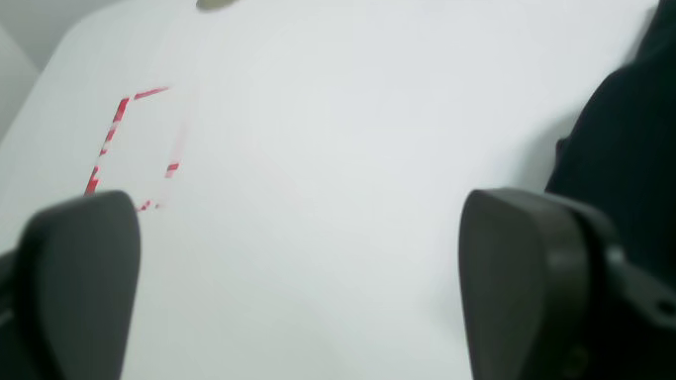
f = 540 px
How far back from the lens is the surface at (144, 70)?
533mm
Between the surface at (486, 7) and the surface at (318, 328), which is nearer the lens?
The surface at (318, 328)
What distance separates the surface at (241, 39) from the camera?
509mm
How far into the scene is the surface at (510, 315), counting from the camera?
83mm
